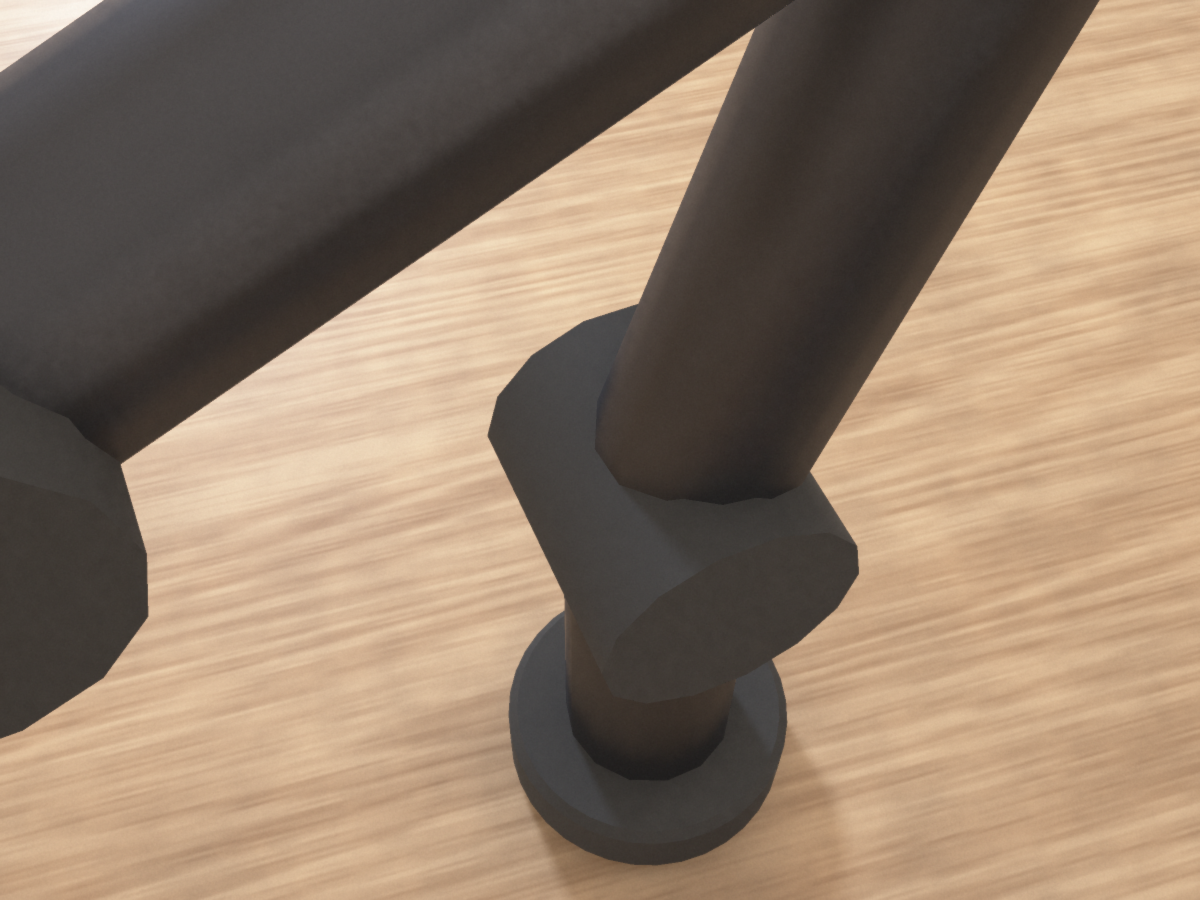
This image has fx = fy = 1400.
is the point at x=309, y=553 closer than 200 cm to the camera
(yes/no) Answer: Yes.
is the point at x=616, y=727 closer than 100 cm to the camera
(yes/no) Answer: Yes.
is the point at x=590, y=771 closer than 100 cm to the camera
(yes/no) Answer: Yes.
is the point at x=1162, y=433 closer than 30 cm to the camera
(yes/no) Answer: No.
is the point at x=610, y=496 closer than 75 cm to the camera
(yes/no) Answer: Yes.
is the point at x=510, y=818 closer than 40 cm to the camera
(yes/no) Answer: No.
